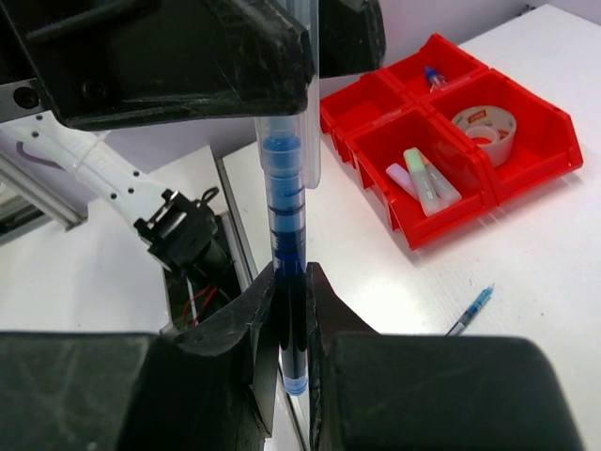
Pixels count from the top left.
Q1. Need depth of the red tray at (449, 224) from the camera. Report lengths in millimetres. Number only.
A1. 453

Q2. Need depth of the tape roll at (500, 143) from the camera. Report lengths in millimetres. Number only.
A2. 485

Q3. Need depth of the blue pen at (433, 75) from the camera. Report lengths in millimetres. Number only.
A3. 633

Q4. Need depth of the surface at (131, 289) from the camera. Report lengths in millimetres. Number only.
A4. 573

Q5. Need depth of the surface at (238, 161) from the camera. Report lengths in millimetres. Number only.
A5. 690

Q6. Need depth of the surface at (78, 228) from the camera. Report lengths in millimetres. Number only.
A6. 700

